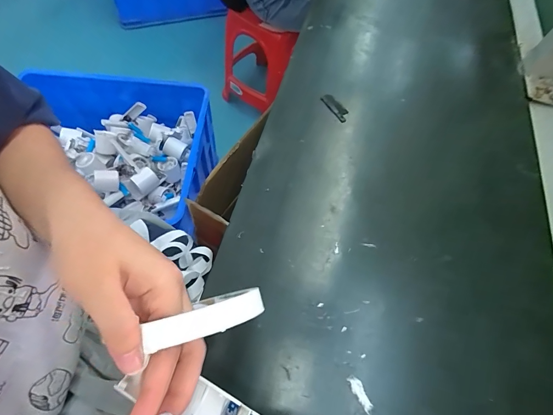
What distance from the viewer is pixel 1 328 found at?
21.6 centimetres

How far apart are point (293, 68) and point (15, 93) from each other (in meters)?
0.317

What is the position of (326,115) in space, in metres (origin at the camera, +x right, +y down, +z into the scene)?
(0.059, -0.109, 0.374)

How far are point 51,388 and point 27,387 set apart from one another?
0.059 ft

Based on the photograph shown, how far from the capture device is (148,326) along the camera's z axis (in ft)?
0.559

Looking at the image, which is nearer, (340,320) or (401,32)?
(340,320)

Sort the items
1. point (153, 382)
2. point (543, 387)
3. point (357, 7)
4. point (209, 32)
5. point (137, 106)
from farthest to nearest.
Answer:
point (209, 32), point (137, 106), point (357, 7), point (543, 387), point (153, 382)

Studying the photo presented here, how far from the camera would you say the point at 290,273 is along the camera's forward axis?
0.919ft

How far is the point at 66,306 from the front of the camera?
0.261m

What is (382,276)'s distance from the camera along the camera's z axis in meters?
0.284

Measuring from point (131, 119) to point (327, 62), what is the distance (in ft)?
2.650

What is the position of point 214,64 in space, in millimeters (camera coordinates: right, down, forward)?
(-364, -840, 1830)

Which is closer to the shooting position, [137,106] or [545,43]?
[545,43]

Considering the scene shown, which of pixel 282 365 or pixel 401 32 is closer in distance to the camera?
pixel 282 365

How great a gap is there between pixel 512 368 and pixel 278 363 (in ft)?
0.603

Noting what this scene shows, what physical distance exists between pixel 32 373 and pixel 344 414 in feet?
0.798

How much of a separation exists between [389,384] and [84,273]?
0.757 feet

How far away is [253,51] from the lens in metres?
1.475

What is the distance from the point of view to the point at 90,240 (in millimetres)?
186

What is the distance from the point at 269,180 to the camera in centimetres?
32.7

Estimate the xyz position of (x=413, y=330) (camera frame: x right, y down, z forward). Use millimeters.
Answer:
(114, 103, 263)

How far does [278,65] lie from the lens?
1.120 m

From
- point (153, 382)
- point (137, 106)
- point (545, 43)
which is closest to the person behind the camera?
point (153, 382)
